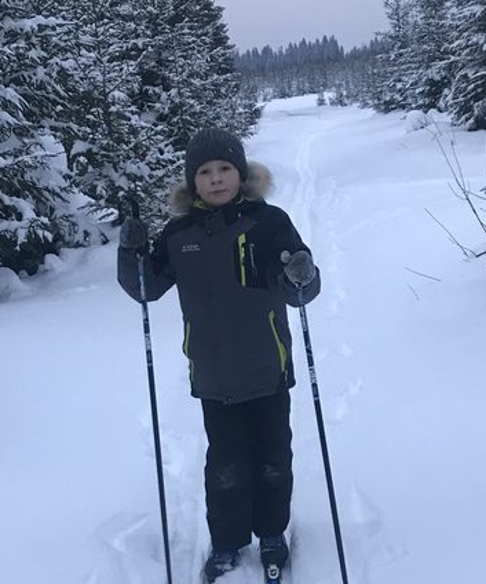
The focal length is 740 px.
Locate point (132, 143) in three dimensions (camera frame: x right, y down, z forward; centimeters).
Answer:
(-191, -255, 1291)

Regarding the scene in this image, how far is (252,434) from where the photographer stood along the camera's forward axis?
4.10 m

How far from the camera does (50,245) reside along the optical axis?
1234 cm

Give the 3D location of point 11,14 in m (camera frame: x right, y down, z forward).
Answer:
(-3.54, -4.23, 11.47)

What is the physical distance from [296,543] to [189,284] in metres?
1.68

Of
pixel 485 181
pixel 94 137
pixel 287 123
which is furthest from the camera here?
pixel 287 123

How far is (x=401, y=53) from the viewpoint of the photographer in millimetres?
42059

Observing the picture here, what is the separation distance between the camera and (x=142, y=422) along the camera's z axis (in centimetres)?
612

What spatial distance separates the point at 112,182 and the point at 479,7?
659 inches

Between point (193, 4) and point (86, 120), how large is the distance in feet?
43.0

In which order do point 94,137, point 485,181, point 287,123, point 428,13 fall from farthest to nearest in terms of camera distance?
1. point 287,123
2. point 428,13
3. point 485,181
4. point 94,137

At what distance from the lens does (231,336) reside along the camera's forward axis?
12.6 feet

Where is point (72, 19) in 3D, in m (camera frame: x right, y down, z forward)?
(-2.87, -4.55, 12.58)

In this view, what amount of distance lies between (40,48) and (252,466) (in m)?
9.33

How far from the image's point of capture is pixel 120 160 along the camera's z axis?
1284cm

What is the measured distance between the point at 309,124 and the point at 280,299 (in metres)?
60.0

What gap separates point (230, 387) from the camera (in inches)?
153

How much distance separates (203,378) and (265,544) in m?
1.01

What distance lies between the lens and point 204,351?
3903 millimetres

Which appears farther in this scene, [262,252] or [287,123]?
[287,123]

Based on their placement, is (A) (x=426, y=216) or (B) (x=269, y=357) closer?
(B) (x=269, y=357)

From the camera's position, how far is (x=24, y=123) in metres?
10.4

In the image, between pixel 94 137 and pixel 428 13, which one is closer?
pixel 94 137
